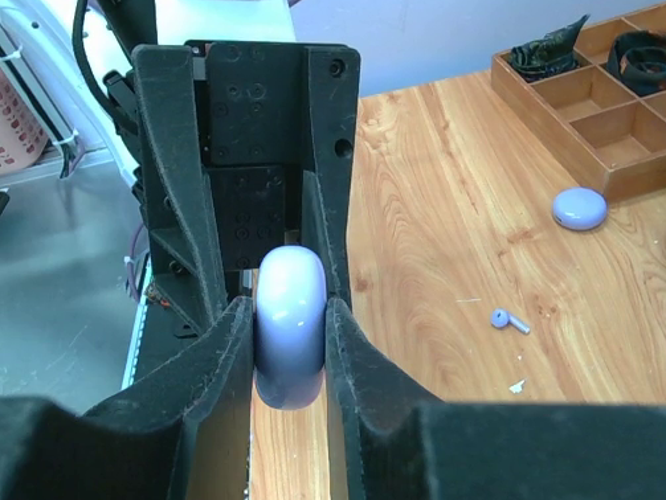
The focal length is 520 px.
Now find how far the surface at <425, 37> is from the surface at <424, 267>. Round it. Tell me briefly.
Looks like 38 cm.
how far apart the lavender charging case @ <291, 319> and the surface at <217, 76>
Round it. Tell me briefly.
The distance is about 11 cm.
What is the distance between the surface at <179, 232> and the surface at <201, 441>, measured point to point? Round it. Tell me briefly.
15 cm or so.
